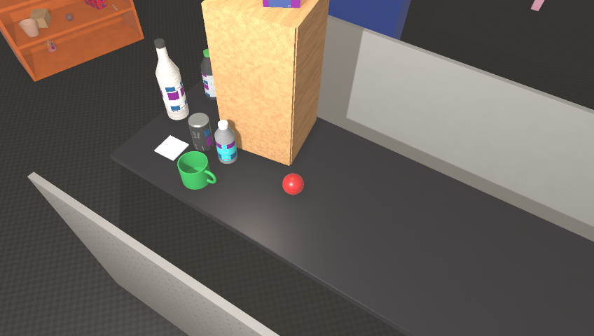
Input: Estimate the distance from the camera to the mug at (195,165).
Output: I'd estimate 1.26 m.
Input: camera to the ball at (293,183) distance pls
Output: Around 1.17 m.
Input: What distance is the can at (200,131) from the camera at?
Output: I'd say 1.24 m.
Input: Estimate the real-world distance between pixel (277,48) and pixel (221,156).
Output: Estimated: 0.45 m.
